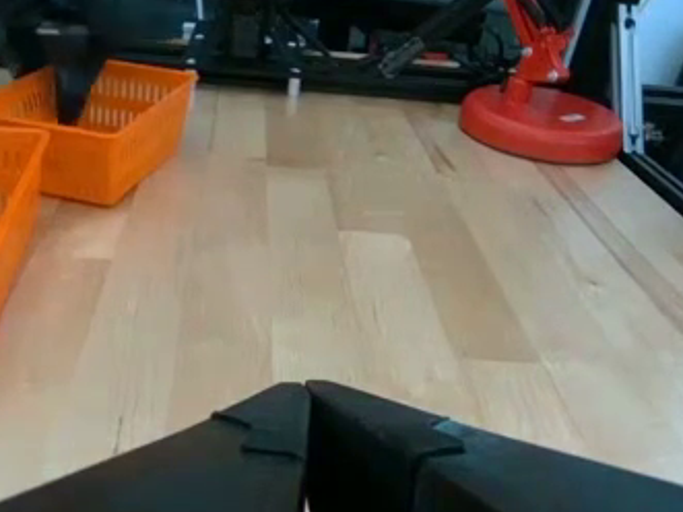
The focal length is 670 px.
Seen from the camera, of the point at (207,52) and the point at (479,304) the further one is the point at (207,52).
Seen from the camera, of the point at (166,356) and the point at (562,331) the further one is the point at (562,331).
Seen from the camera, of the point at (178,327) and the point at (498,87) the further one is the point at (498,87).
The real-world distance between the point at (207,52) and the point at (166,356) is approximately forty-six centimetres.
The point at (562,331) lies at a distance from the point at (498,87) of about thirty-eight centimetres.
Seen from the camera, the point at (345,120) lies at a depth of seventy-one centimetres.
